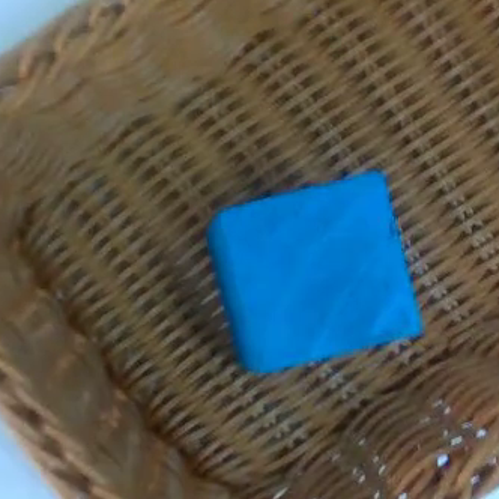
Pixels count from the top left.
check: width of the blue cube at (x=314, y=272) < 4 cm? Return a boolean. false
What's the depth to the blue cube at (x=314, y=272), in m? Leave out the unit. 0.270
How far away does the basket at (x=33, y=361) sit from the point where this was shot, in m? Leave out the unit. 0.289
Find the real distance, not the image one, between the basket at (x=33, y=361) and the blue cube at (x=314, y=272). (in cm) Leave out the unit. 9.1
